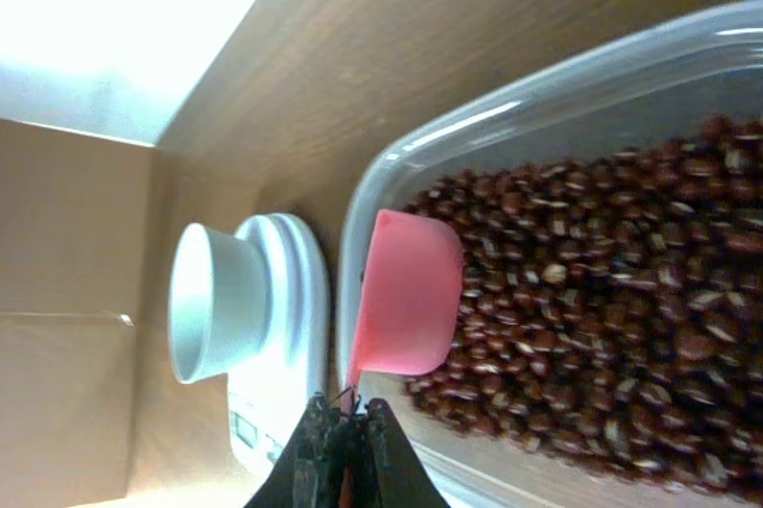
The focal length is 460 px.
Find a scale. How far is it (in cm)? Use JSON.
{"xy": [250, 295], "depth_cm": 32.1}
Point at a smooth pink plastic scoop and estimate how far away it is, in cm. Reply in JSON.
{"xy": [413, 267], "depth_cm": 12.1}
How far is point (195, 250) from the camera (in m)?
0.381
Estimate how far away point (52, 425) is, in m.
0.977
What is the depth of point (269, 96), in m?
0.488
